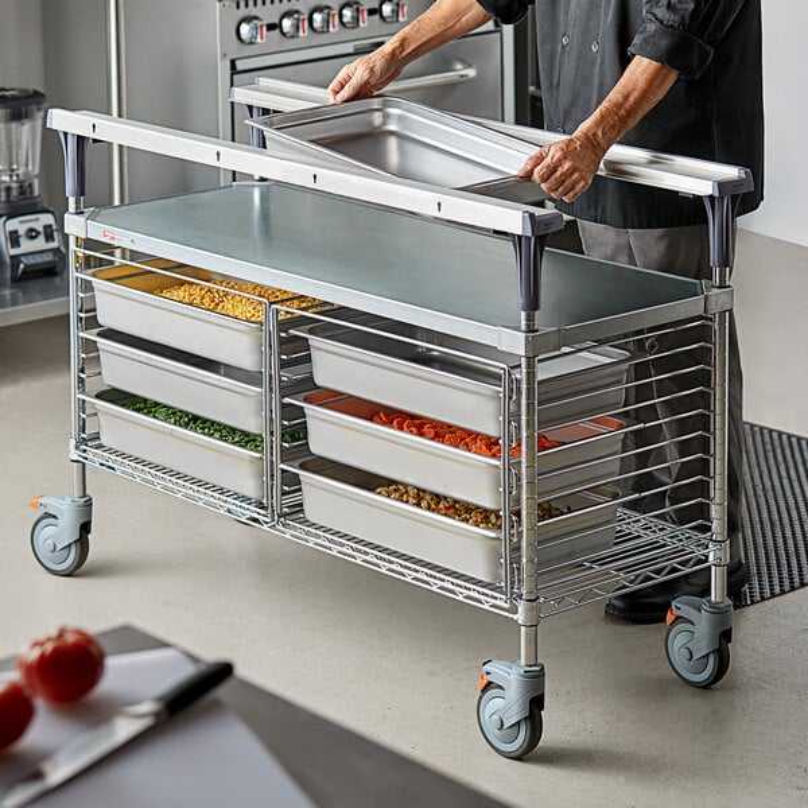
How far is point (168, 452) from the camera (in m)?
4.936
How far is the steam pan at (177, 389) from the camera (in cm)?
487.4
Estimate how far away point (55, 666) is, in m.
2.068
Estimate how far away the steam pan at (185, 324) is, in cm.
479.0
